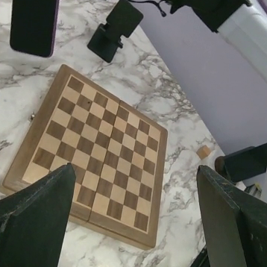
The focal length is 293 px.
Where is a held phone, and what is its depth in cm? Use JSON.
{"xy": [34, 1], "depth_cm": 43.7}
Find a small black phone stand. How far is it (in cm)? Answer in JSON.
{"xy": [116, 27], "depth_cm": 69.1}
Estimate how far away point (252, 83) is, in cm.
81.6
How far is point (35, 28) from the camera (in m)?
0.437
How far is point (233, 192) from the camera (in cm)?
10.6
